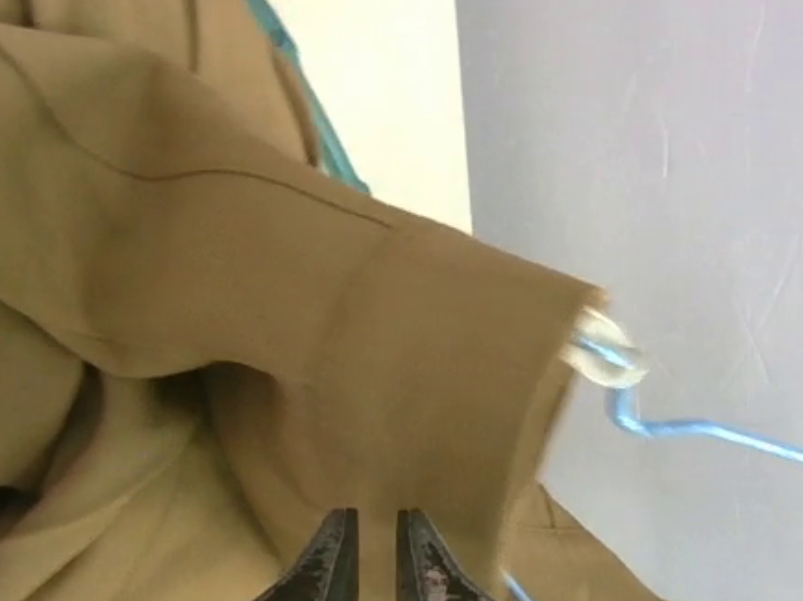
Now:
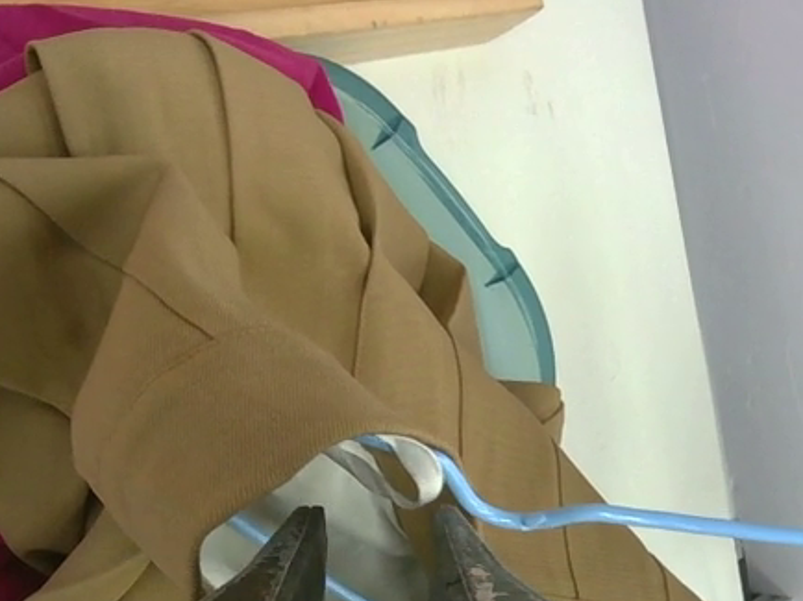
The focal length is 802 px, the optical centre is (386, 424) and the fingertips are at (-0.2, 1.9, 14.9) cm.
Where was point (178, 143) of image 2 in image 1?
[144, 32]
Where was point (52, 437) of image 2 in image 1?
[30, 359]
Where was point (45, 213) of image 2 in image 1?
[40, 95]
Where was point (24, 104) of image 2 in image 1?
out of view
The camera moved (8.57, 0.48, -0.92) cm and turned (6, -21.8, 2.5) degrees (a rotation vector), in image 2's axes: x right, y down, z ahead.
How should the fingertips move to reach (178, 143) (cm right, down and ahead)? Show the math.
In image 1: (144, 32)
Lens distortion: small
Without the rotation = (144, 32) rotated by (-6, 21.8, -2.5) degrees = (446, 149)
Shift in x = 446 - 178 = 268 px
Pixels from centre = 446 - 386 = 60 px
Depth = (focal length × move right - pixels from centre × move ahead) / shift = (802 × 8.57 - 60 × (-0.92)) / 268 = (6873.14 - (-55.2)) / 268 = 6928.34 / 268 = 25.9 cm
Right of the camera = (x - centre x) × depth / focal length = (178 - 386) × 25.9 / 802 = -6.7 cm
Down from the camera = (y - centre y) × depth / focal length = (143 - 424) × 25.9 / 802 = -9.1 cm
From the fingertips = (right, down, depth) - fingertips = (-6.7, -9.1, 25.9) - (-0.2, 1.9, 14.9) = (-6.5, -11.0, 11.0) cm
Between the fingers? no
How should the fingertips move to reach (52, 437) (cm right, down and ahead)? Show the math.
In image 1: (30, 359)
Lens distortion: small
Without the rotation = (30, 359) rotated by (-6, 21.8, -2.5) degrees = (356, 454)
Shift in x = 356 - 52 = 304 px
Pixels from centre = 356 - 386 = -30 px
Depth = (focal length × move right - pixels from centre × move ahead) / shift = (802 × 8.57 - (-30) × (-0.92)) / 304 = (6873.14 - 27.6) / 304 = 6845.54 / 304 = 22.5 cm
Right of the camera = (x - centre x) × depth / focal length = (52 - 386) × 22.5 / 802 = -9.4 cm
Down from the camera = (y - centre y) × depth / focal length = (437 - 424) × 22.5 / 802 = 0.4 cm
From the fingertips = (right, down, depth) - fingertips = (-9.4, 0.4, 22.5) - (-0.2, 1.9, 14.9) = (-9.2, -1.5, 7.6) cm
Between the fingers? no
